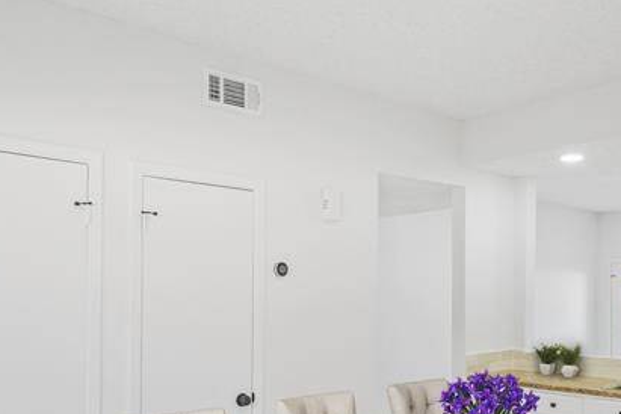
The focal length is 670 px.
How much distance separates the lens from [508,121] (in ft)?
15.1

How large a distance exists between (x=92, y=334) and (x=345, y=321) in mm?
1519

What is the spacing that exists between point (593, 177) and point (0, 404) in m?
5.33

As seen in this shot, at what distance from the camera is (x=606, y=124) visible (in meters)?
3.95

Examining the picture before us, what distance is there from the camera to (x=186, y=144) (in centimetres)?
350

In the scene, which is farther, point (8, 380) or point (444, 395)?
point (8, 380)

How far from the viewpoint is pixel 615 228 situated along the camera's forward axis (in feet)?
29.3

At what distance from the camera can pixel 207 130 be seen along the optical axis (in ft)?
11.8

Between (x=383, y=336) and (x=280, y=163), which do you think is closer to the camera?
(x=280, y=163)

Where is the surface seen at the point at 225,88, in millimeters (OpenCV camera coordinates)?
(-425, -597, 3681)

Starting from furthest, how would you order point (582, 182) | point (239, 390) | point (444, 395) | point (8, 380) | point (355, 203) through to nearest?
1. point (582, 182)
2. point (355, 203)
3. point (239, 390)
4. point (8, 380)
5. point (444, 395)

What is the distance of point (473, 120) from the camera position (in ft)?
16.1

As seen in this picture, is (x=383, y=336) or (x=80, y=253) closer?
(x=80, y=253)

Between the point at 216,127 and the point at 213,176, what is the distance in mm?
268

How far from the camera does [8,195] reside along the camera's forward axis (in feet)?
9.70

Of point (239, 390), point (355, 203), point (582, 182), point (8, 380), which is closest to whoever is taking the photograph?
point (8, 380)

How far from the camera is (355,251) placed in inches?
163

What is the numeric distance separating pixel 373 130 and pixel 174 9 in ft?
5.14

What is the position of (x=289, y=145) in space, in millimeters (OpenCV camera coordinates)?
(-103, -325, 3909)

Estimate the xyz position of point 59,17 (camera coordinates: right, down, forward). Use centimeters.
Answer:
(-109, -81, 322)

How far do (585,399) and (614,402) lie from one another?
0.77ft

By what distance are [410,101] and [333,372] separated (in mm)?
1859

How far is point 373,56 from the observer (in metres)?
3.73
